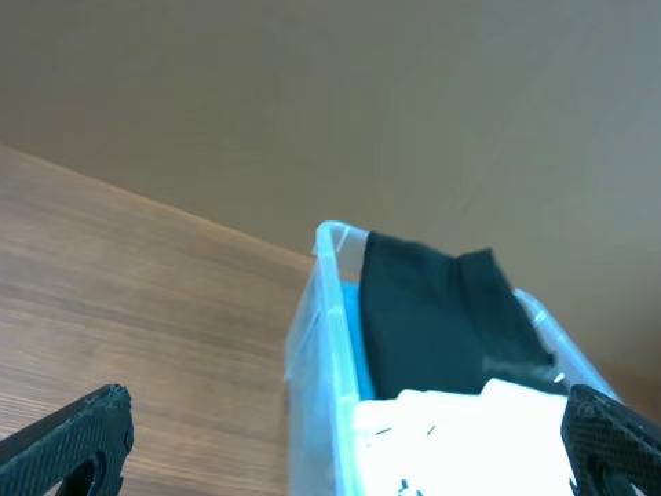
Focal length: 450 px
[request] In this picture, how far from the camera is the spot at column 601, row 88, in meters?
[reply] About 0.556 m
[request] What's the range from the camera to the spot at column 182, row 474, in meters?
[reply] About 0.308 m
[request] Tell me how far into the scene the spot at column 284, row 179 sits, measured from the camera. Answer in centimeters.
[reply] About 60.4 cm
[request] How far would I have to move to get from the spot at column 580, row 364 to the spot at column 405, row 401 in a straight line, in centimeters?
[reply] About 23.7 cm
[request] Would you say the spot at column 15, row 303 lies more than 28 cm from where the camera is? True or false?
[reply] True
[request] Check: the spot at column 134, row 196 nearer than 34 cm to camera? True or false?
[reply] False
